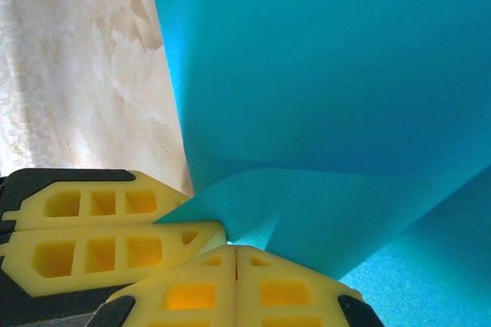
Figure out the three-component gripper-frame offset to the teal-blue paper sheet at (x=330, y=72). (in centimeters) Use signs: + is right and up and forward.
2.2, 5.5, 0.5
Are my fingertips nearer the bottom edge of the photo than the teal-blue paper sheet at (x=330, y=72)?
yes
